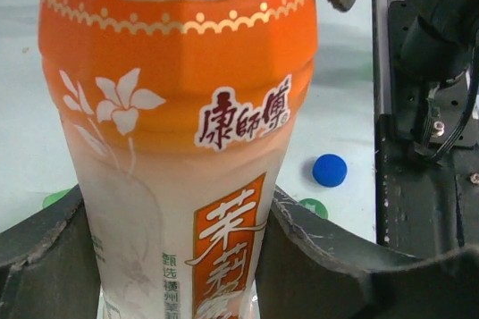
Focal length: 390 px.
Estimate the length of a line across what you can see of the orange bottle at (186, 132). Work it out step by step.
Physical size ~ 5.0 cm
Endpoints: (64, 132), (291, 132)
Apparent size = 291 - 64 = 227 px
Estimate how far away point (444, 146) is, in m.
0.348
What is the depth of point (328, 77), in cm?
42.9
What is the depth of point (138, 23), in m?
0.063
